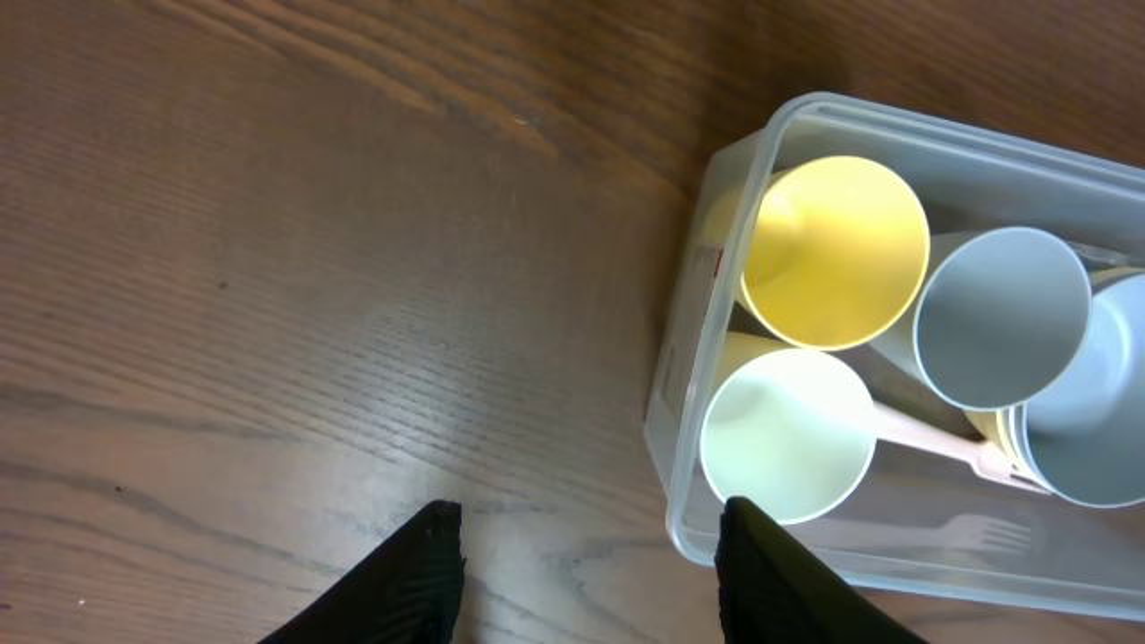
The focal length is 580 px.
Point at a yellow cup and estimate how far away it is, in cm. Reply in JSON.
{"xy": [841, 240], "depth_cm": 26.9}
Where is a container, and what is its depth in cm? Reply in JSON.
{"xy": [936, 533], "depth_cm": 36.0}
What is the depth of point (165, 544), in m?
0.307
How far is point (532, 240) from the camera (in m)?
0.297
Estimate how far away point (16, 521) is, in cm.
29.6
